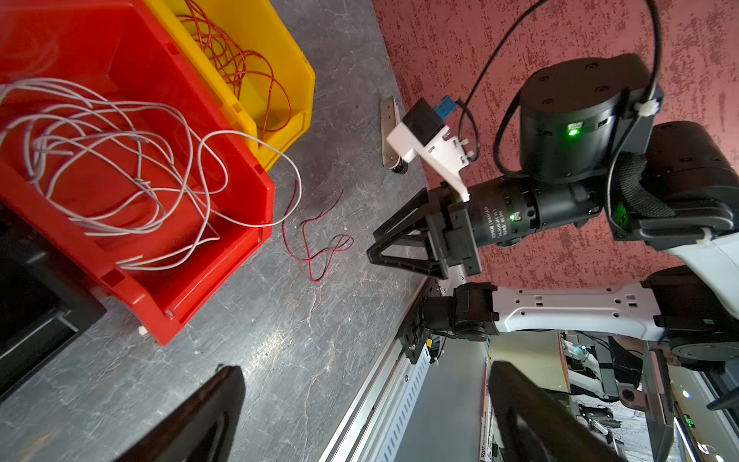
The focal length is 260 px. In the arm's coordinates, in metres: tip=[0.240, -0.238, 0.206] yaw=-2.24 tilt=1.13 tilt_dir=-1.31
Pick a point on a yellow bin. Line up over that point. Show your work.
Yellow bin: pixel (250, 21)
Spot straight below the gripper: (174, 350)
Error right in the image ≈ -0.014 m, after correcting for the viewing angle (in raw pixels, the point is right of the landing spot)
Error up in the image ≈ 0.290 m
Image right, in the arm's axes = (cos(yaw), sin(yaw)) = (cos(-2.24), sin(-2.24)) = (-0.620, -0.784)
Image up, in the arm's axes = (-sin(yaw), cos(yaw)) = (0.784, -0.620)
Move = error right × image right + error up × image up = -0.014 × (-0.620, -0.784) + 0.290 × (0.784, -0.620) = (0.236, -0.169) m
Target = tip + move = (0.240, -0.238) + (0.236, -0.169) = (0.476, -0.407) m
Length of the move = √(0.236² + (-0.169)²) = 0.290 m
Lined up already (within 0.02 m)? 0.290 ≥ 0.02, so no
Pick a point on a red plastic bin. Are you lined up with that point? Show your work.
Red plastic bin: pixel (101, 44)
Spot straight below the gripper: (174, 350)
Error right in the image ≈ -0.096 m
Error up in the image ≈ 0.182 m
Image right, in the arm's axes = (cos(yaw), sin(yaw)) = (cos(-2.24), sin(-2.24)) = (-0.620, -0.784)
Image up, in the arm's axes = (-sin(yaw), cos(yaw)) = (0.784, -0.620)
Move = error right × image right + error up × image up = -0.096 × (-0.620, -0.784) + 0.182 × (0.784, -0.620) = (0.202, -0.038) m
Target = tip + move = (0.240, -0.238) + (0.202, -0.038) = (0.442, -0.276) m
Length of the move = √(0.202² + (-0.038)²) = 0.206 m
Lined up (within 0.02 m)? 0.206 ≥ 0.02, so no
